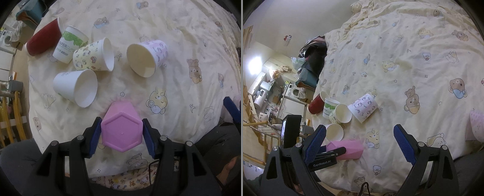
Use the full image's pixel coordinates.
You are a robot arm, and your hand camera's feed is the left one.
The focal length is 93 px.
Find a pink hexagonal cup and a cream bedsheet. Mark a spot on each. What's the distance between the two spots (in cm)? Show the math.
Pink hexagonal cup: pixel (122, 131), depth ≈ 9.7 cm
Cream bedsheet: pixel (173, 30), depth ≈ 19.0 cm
Offset in the image plane ≈ 28.2 cm
Depth offset = 19.0 - 9.7 = 9.3 cm
Distance = √(offset in the image plane² + depth offset²) = √(28.2² + 9.3²) = 29.7 cm
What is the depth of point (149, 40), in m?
0.196
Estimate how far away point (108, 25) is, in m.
0.201
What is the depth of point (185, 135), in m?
0.172
